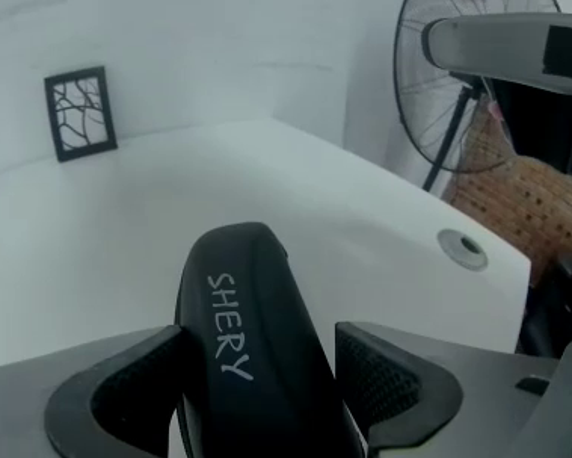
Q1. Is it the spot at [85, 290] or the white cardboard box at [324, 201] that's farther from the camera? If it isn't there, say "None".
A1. None

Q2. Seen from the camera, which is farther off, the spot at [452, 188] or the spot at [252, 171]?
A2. spot at [452, 188]

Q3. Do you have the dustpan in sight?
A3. nope

